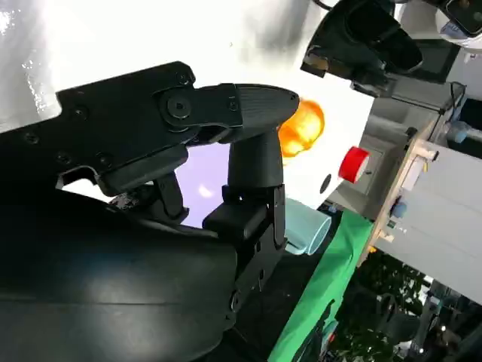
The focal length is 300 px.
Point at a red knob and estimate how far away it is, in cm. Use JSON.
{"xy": [353, 164], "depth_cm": 80.5}
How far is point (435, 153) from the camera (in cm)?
203.1
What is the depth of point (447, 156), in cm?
205.7
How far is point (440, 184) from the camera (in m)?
2.142
